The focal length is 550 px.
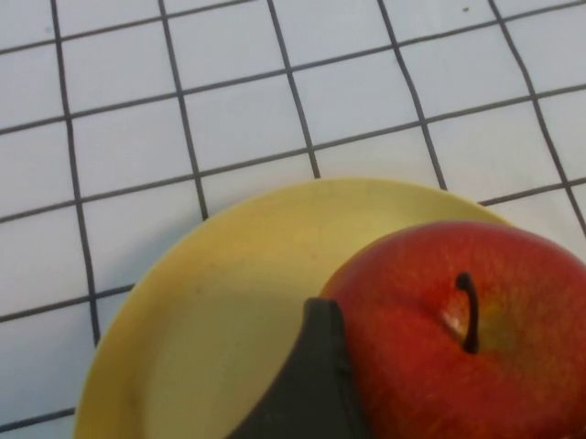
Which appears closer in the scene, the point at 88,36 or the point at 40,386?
the point at 40,386

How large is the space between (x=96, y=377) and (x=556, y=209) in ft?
0.624

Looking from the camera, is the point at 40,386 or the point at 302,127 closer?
the point at 40,386

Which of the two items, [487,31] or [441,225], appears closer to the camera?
[441,225]

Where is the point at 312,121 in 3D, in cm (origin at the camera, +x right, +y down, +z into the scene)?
(1.0, -4.7, 24.7)

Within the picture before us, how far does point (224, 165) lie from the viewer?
0.242 m

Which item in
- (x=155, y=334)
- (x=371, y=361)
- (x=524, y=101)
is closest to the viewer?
(x=371, y=361)

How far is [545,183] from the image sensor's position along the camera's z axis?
0.233 m

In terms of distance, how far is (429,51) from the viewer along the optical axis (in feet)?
0.840

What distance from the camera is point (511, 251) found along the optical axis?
110 millimetres

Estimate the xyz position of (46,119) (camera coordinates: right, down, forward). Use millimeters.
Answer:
(-110, -49, 253)

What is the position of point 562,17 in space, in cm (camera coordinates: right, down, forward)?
(12.7, -9.7, 25.8)

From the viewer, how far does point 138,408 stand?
20.4 cm

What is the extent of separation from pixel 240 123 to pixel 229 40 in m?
0.044

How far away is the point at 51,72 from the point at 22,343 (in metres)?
0.125

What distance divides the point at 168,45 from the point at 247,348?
148mm

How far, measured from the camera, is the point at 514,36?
10.10 inches

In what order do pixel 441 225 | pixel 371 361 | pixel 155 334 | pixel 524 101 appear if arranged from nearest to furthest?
1. pixel 371 361
2. pixel 441 225
3. pixel 155 334
4. pixel 524 101

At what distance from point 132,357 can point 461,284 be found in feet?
0.460

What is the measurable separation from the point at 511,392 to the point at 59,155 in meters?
0.216

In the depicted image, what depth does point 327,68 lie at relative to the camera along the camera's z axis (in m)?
0.256

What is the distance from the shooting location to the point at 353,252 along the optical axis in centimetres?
22.3

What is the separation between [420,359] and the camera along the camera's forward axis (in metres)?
0.095
